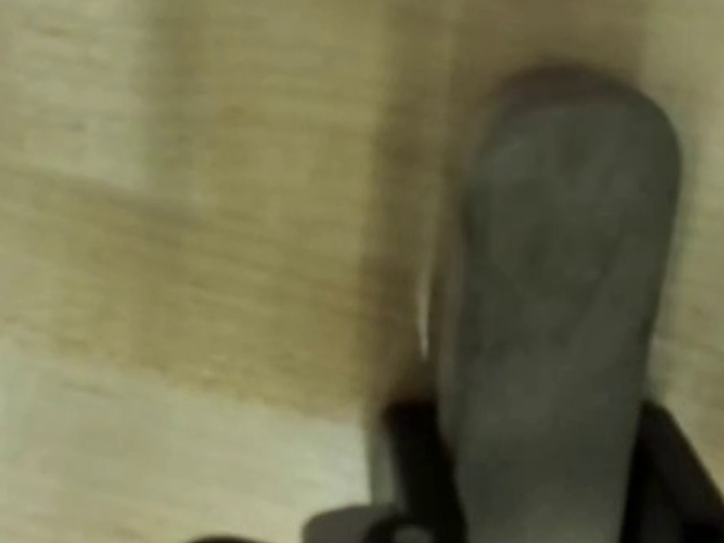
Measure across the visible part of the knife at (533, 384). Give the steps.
True span ≈ 2.7 cm
Edges: (433, 368), (643, 402)
Apparent span = √((643 − 433)² + (402 − 368)²) = 213 px
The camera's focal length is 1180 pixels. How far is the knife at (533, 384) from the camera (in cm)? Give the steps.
Depth = focal length × true span / apparent span = 1180 × 2.7 / 213 = 15.0 cm
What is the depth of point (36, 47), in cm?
14.9
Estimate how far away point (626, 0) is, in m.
0.15
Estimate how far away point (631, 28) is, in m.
0.15
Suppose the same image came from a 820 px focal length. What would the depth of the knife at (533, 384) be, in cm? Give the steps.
Depth = focal length × true span / apparent span = 820 × 2.7 / 213 = 10.4 cm
